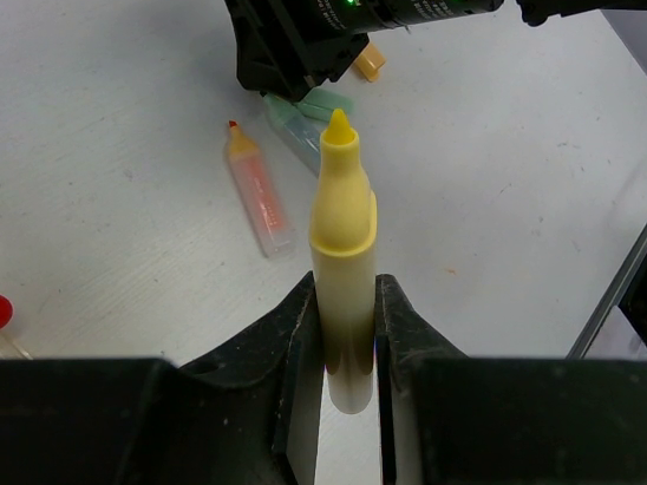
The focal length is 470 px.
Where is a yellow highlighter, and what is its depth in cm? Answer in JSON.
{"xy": [345, 209], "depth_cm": 8.9}
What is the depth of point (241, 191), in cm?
33.0
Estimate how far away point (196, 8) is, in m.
0.354
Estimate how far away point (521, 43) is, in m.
0.523
